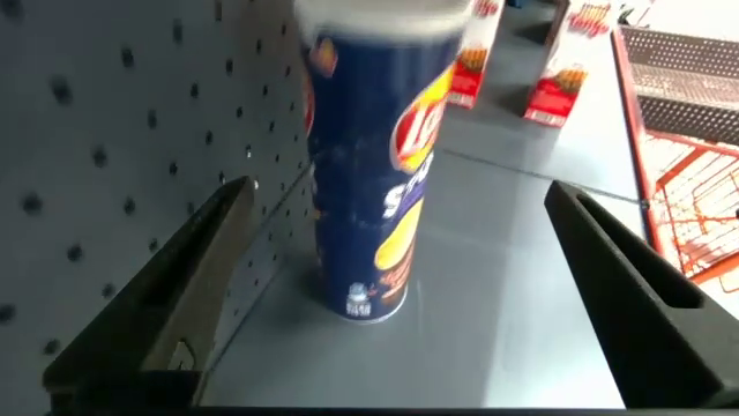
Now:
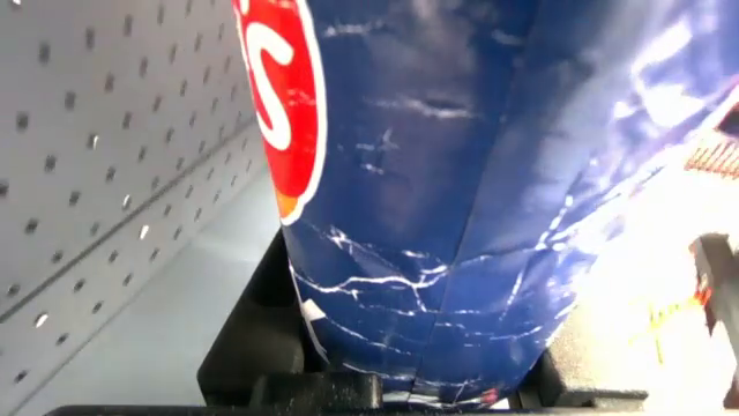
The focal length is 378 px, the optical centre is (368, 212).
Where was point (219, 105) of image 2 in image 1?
hidden
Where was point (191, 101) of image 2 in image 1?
hidden
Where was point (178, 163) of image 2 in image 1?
hidden
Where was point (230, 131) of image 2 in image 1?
hidden
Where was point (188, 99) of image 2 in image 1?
hidden
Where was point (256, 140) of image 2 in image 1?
hidden
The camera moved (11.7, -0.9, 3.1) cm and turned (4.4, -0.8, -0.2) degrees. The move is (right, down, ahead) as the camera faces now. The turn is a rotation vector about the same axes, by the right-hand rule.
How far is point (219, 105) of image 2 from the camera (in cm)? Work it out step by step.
Same point in image 1: hidden, so can't triangulate
Depth ≈ 29.2 cm
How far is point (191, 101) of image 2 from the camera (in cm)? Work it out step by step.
Same point in image 1: hidden, so can't triangulate
Depth ≈ 26.1 cm
